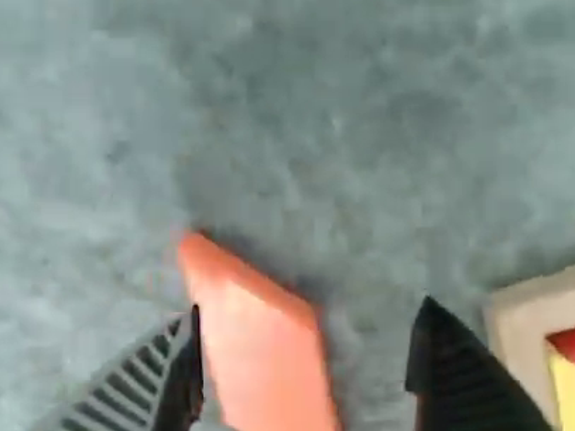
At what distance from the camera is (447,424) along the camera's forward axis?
92 millimetres

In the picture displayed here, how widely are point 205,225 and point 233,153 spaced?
0.017 metres

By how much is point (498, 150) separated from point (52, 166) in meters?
0.095

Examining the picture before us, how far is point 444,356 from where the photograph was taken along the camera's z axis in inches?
4.23

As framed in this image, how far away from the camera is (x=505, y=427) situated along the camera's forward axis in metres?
0.092

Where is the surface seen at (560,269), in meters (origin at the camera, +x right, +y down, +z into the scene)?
(0.062, 0.012, 0.147)

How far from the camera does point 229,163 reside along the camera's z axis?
0.136m

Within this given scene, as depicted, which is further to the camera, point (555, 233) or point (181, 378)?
point (555, 233)

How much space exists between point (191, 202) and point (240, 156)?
0.049 feet

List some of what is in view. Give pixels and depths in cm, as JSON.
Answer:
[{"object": "orange parallelogram", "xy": [264, 361], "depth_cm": 14.7}]

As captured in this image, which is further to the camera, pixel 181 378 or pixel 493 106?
pixel 493 106

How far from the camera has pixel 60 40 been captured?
0.128 metres

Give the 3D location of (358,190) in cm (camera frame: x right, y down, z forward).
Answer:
(1.5, -0.5, 13.9)

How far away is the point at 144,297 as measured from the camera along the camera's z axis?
144 mm

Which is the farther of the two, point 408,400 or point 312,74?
point 408,400

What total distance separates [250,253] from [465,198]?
0.160 ft

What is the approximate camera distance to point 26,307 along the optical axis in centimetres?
14.4

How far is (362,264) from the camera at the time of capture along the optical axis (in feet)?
0.474
